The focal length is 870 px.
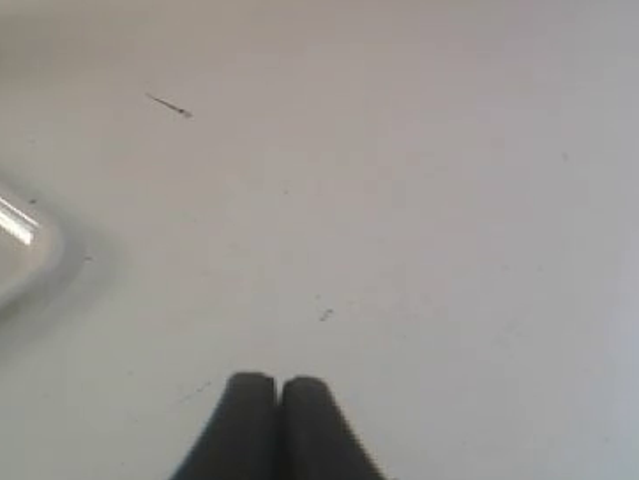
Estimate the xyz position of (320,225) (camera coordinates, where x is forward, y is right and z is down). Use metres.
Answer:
(0.383, 0.000, -0.007)

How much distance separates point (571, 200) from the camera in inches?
15.42

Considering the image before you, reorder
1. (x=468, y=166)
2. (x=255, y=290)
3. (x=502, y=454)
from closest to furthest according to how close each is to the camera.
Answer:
(x=502, y=454) → (x=255, y=290) → (x=468, y=166)

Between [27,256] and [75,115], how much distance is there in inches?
4.46

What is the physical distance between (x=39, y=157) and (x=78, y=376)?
0.151 meters

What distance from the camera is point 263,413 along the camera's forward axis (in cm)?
10.2

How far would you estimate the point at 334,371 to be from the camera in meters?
0.320

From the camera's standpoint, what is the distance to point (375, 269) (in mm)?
361

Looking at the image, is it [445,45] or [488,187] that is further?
[445,45]

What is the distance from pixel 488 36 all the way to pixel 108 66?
0.223m

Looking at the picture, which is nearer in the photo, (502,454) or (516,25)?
(502,454)

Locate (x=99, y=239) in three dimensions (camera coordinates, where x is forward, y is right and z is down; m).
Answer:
(0.380, -0.097, 0.000)

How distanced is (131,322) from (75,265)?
0.046 metres

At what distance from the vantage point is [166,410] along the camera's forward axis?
0.308m

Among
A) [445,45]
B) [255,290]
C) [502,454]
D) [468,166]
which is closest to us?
[502,454]

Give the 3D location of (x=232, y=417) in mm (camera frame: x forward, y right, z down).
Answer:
(101, -10, 20)

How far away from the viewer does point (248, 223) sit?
386mm

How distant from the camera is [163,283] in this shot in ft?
1.173

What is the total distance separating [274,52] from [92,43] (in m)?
0.114

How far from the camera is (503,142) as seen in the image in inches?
16.84

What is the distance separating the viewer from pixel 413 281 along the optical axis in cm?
35.5

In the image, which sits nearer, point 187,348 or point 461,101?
point 187,348

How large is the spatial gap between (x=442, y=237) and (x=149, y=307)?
12.7 centimetres
